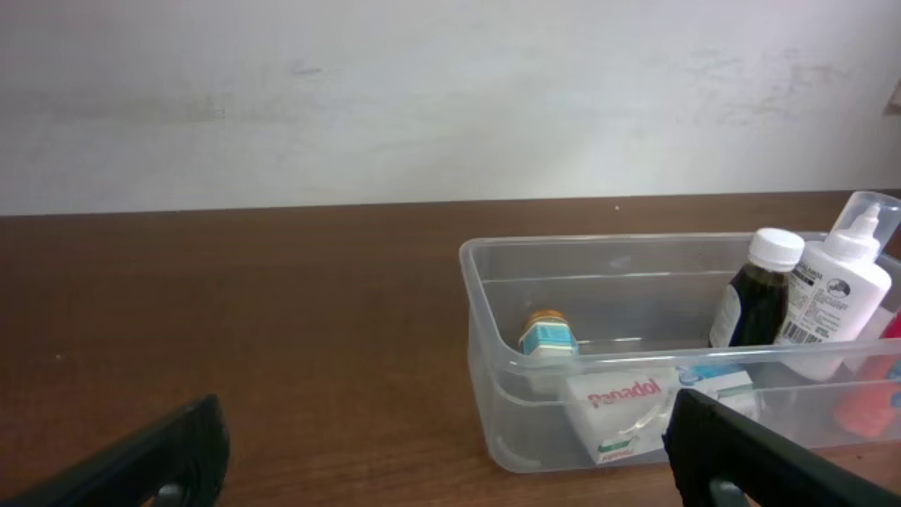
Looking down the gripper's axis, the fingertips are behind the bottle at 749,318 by 20.4 centimetres.
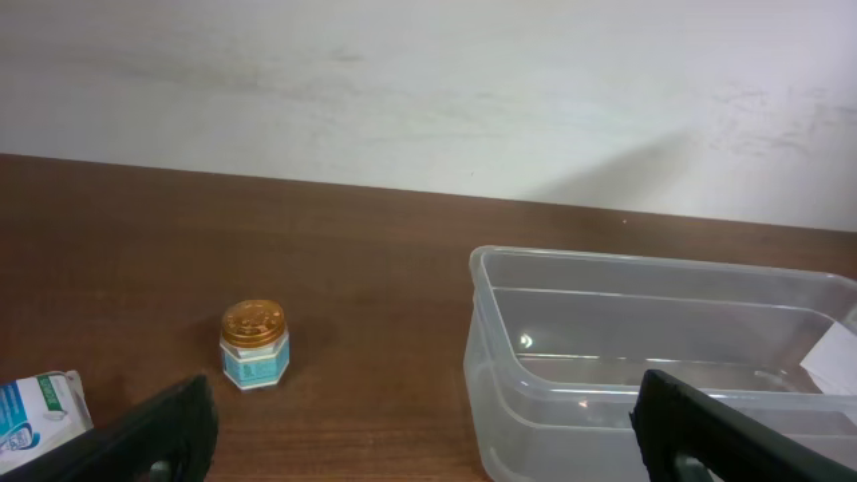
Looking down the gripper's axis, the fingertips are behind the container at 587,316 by 21.7 centimetres.
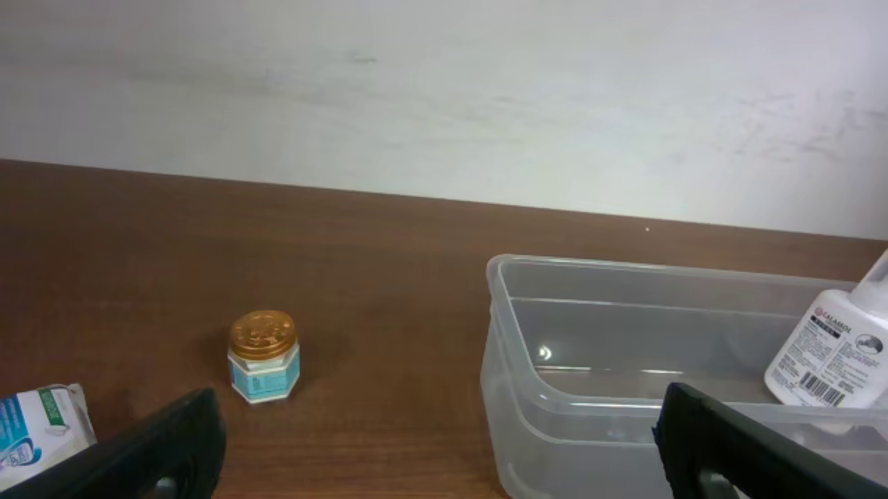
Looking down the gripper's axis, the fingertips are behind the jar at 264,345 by 15.1 centimetres.
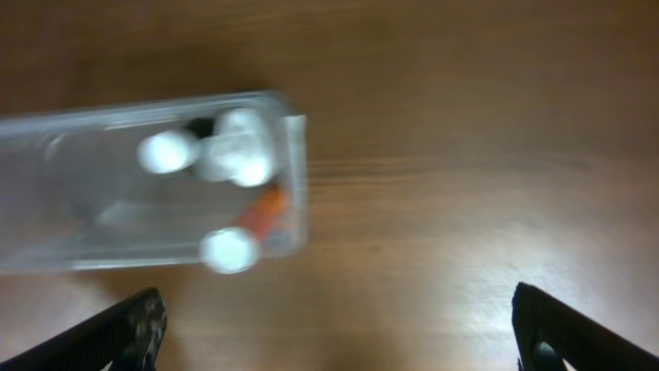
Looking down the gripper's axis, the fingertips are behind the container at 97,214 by 27.3 centimetres.
